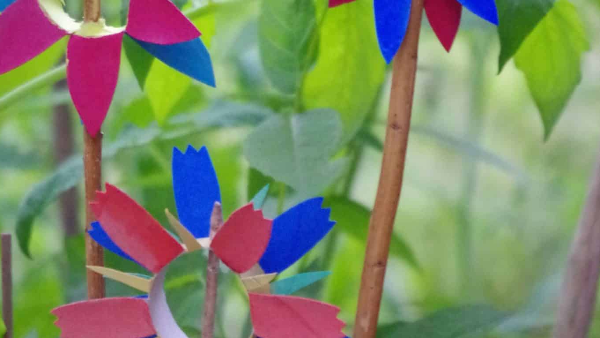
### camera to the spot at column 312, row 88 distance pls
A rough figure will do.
Approximately 70 cm.

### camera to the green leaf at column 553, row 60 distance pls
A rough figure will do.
Approximately 68 cm.

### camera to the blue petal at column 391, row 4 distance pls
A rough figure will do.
Approximately 57 cm.

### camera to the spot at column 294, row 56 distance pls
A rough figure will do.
Approximately 69 cm.

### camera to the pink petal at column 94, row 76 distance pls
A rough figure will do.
Approximately 57 cm.

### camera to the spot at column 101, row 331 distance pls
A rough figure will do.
Approximately 56 cm.

